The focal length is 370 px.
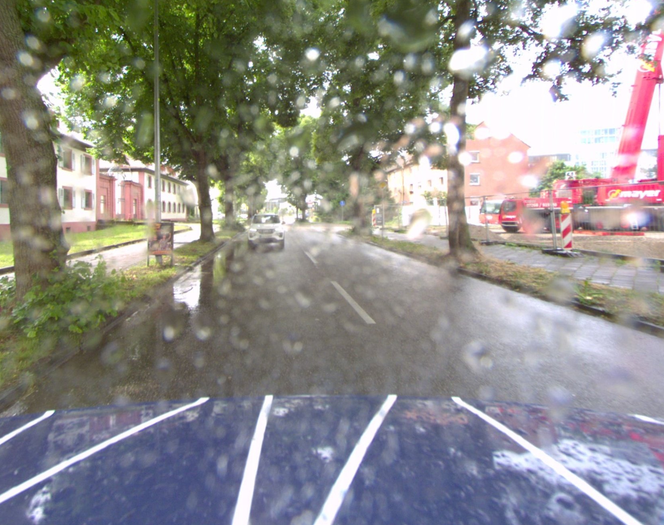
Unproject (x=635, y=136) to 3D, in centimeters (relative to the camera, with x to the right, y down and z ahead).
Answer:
(2158, -939, 2984)

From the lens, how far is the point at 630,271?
10130 mm

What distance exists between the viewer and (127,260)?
433 inches

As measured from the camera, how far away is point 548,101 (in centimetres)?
1087

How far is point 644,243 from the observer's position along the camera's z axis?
2383cm

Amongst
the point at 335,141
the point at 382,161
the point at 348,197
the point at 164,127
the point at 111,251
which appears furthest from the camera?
the point at 348,197

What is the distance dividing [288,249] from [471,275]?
26.6ft

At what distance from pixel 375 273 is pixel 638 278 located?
550 centimetres

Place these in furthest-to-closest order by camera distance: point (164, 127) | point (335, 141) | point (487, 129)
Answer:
point (487, 129)
point (335, 141)
point (164, 127)

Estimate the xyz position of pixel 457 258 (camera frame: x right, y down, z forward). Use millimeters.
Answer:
(3435, -182, 11249)

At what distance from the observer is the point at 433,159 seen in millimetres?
22089

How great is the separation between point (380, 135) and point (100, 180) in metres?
24.3

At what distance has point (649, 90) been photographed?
1146 inches

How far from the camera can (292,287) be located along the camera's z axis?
26.4ft

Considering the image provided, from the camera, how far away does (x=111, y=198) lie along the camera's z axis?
3189cm

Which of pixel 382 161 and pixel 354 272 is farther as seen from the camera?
pixel 382 161

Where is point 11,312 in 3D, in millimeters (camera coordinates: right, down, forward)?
(-3835, 632, 3889)

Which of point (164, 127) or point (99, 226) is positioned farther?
point (99, 226)

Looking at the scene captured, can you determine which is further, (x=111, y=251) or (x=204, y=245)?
(x=204, y=245)

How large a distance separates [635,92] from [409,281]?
31.3 meters

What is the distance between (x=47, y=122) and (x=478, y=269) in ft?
31.8

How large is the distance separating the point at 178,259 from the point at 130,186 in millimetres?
31288

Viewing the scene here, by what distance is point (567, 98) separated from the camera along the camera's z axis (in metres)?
10.5
